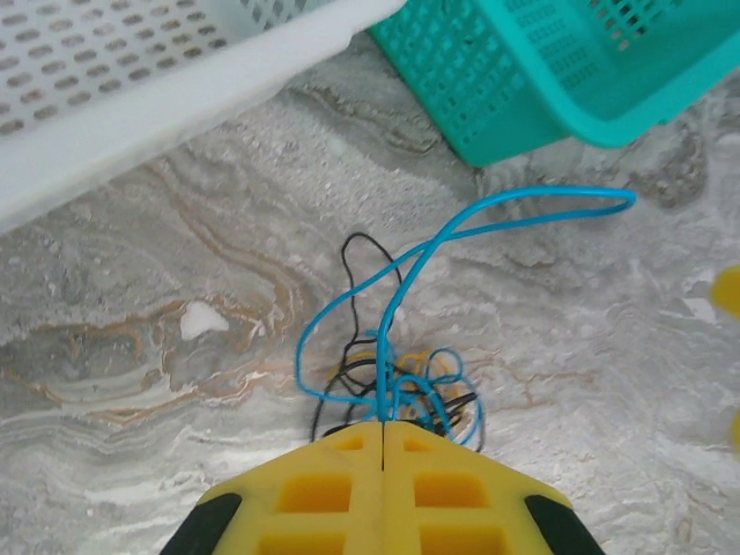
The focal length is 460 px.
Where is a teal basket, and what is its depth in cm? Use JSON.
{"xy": [512, 75], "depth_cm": 21.2}
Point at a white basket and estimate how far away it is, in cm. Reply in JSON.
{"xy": [109, 81], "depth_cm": 22.4}
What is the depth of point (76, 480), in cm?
18.5
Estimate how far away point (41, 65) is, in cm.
21.4
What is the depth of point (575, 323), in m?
0.300
